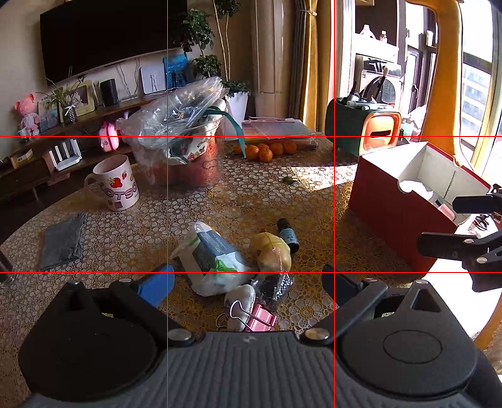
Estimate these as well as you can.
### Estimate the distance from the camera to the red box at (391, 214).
Approx. 32.5 cm

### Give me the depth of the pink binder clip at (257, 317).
Approx. 24.3 cm

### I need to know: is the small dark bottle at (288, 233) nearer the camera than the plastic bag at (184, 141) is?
Yes

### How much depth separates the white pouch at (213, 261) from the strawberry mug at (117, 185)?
Approx. 13.5 cm

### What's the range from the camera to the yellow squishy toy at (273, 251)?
Approx. 28.7 cm

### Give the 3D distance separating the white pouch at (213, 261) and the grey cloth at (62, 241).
Approx. 33.6 cm

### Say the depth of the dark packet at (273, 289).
Approx. 25.7 cm

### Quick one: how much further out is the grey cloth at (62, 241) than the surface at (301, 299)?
Approx. 7.2 cm

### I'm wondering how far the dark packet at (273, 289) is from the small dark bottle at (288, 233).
Approx. 10.7 cm

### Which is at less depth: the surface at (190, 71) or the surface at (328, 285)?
The surface at (328, 285)

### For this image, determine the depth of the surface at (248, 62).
Approx. 163.4 cm

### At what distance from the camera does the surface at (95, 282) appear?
Approx. 30.1 cm

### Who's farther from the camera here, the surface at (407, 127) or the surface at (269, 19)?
The surface at (407, 127)

